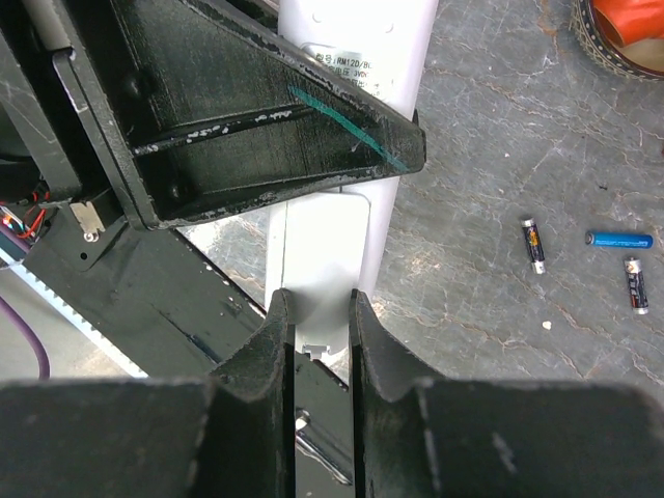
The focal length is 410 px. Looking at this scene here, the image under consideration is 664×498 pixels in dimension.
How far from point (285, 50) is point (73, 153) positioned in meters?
0.062

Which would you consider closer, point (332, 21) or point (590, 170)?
point (332, 21)

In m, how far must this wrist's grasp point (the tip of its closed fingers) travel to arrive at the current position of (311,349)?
0.022

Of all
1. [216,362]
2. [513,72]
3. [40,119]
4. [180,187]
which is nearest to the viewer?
[40,119]

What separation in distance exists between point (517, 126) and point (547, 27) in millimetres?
68

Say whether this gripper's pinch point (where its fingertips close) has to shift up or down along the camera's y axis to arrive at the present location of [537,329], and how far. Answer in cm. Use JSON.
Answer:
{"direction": "down", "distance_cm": 4.5}

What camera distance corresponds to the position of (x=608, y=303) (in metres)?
0.308

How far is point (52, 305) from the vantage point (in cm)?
35.4

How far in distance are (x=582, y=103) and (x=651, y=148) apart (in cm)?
5.9

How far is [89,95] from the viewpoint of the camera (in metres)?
0.097

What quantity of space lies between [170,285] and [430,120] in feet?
0.807

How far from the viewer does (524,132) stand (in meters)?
0.293

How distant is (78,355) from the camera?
360 millimetres

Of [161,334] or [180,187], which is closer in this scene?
[180,187]

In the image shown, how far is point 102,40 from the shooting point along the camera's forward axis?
97 millimetres

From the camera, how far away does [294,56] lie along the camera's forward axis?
10.2 cm

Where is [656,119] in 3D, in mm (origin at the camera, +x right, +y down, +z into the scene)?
(230, -91, 283)

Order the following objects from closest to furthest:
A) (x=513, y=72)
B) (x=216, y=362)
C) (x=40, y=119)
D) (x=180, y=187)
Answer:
(x=40, y=119) → (x=180, y=187) → (x=513, y=72) → (x=216, y=362)

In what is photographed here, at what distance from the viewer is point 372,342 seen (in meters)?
0.096

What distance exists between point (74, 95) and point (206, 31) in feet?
0.119

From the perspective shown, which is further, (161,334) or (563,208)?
(161,334)

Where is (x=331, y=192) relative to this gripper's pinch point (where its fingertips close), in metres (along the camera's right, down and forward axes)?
(0.003, -0.037, -0.016)

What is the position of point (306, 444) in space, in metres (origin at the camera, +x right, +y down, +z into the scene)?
(-0.021, 0.170, 0.352)

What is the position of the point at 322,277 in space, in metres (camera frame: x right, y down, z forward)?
(-0.003, 0.010, 0.144)

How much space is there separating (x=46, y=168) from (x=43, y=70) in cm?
2.5

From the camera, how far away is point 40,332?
36.0 cm

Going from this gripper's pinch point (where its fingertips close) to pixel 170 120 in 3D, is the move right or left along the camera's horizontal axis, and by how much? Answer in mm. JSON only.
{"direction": "left", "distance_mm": 43}
